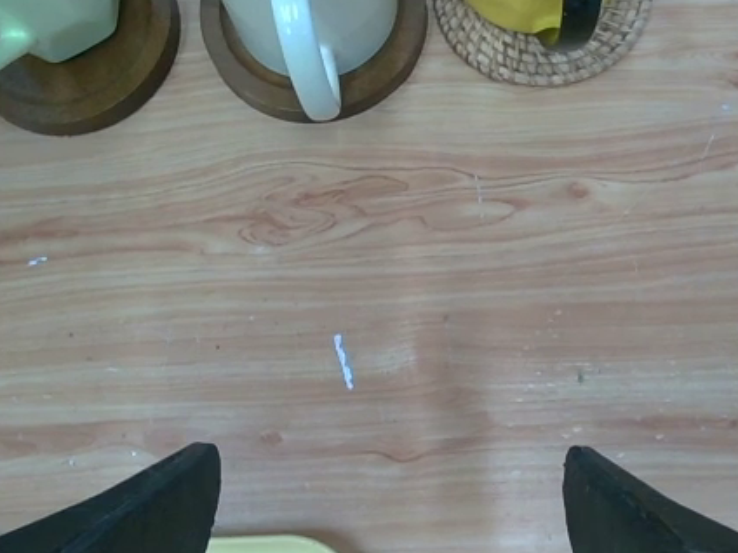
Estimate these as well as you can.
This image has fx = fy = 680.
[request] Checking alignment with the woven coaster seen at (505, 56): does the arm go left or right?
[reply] My answer: right.
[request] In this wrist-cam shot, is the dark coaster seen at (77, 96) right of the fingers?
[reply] Nope.
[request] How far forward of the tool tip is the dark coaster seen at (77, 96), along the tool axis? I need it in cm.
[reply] Roughly 22.8 centimeters ahead of the tips.
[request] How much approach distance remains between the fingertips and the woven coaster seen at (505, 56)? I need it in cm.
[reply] About 24.5 centimeters.
